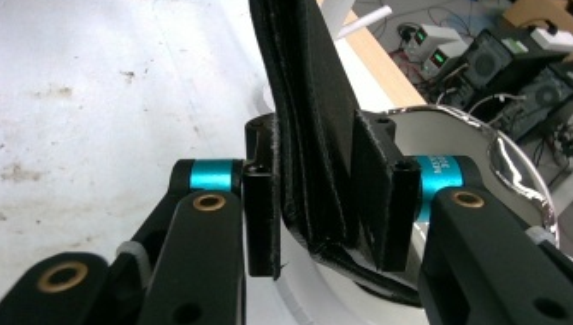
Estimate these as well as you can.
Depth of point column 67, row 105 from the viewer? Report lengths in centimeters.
27.1
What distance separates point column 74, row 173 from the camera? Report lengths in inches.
9.5
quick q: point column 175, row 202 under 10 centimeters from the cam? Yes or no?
Yes.
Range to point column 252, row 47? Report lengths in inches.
14.9
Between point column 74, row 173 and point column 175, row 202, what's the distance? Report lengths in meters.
0.195
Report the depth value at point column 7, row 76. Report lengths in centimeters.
27.1
